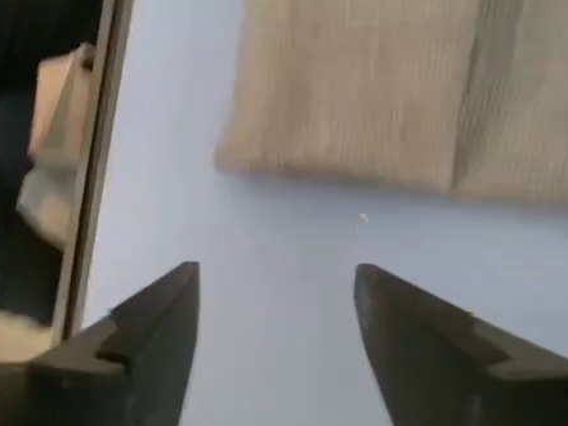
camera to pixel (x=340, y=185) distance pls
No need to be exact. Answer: Depth: 0.16 m.
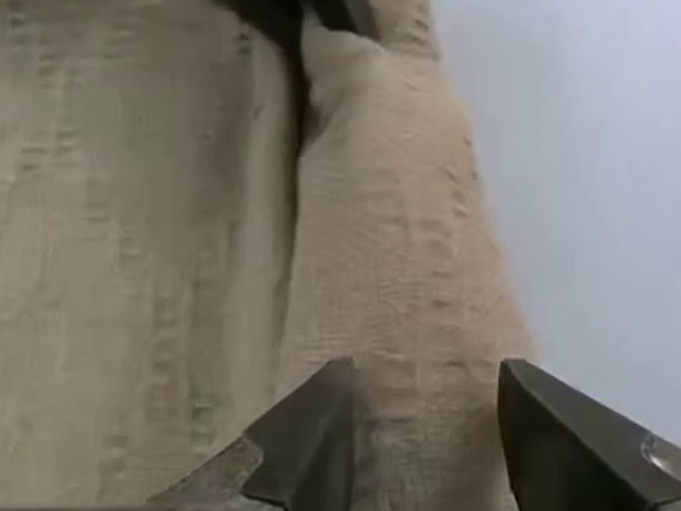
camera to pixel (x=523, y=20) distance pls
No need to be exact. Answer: Depth: 0.22 m.
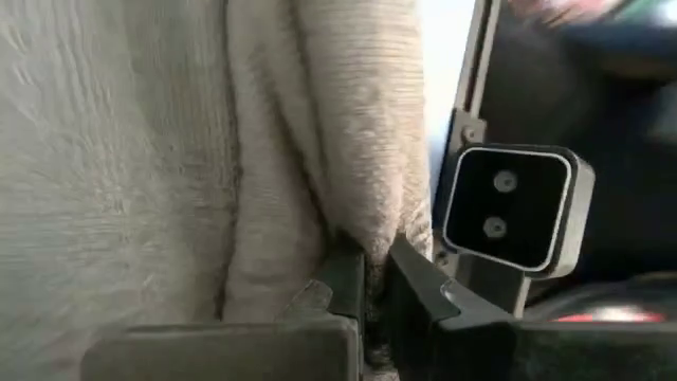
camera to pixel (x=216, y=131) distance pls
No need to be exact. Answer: Depth: 0.09 m.
